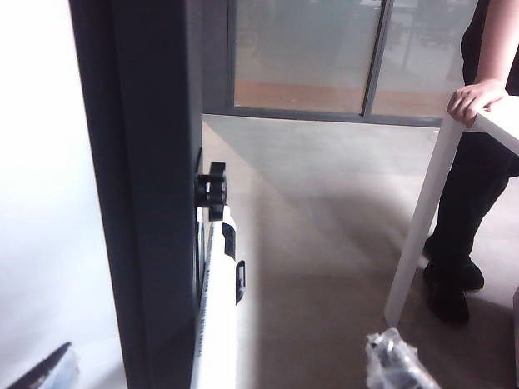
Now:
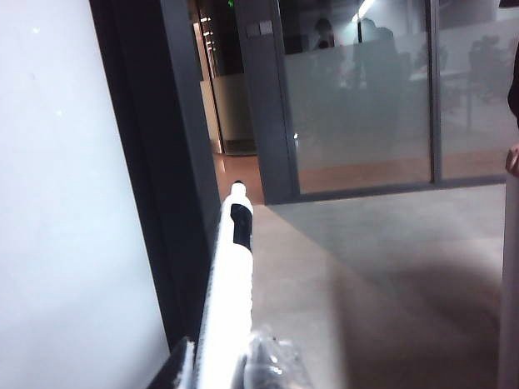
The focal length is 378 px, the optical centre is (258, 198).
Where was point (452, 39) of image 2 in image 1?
out of view
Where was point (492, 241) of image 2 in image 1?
[405, 178]
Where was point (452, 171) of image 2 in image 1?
[381, 107]
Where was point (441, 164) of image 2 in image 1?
[373, 99]
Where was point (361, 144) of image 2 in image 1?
[304, 64]
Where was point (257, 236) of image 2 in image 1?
hidden
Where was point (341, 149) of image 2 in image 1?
[283, 66]
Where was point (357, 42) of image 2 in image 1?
out of view
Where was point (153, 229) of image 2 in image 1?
[104, 100]
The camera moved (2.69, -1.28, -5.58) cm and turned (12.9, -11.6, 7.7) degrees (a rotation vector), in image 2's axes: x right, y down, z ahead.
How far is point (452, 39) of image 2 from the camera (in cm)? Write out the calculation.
Match in image 1: out of view, so can't triangulate
Depth ≈ 251.8 cm
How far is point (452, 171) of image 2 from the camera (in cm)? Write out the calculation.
Match in image 1: (381, 107)
Lens distortion: small
Without the rotation = (381, 107) rotated by (-12.9, 11.6, -7.7) degrees = (458, 168)
Parallax in x = 458 - 452 = 6 px, too small to triangulate
Depth ≈ 277.4 cm
